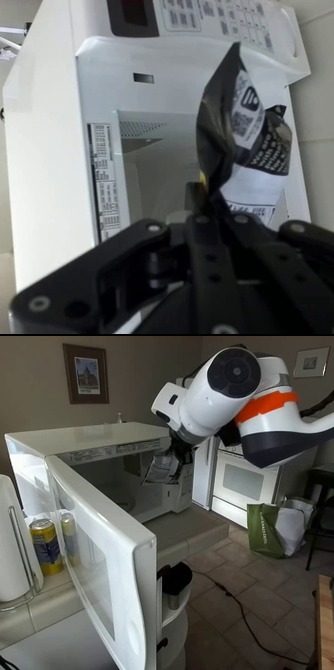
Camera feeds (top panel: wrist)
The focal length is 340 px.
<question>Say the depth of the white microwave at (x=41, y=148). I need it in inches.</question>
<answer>15.5 inches</answer>
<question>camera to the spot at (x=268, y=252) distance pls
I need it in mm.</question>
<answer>102 millimeters</answer>
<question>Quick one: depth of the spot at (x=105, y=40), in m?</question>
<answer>0.279 meters</answer>
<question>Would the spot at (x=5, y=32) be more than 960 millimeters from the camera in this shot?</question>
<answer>Yep</answer>
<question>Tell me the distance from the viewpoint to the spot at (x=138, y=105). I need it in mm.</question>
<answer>327 millimeters</answer>
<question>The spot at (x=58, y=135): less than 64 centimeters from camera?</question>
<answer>Yep</answer>
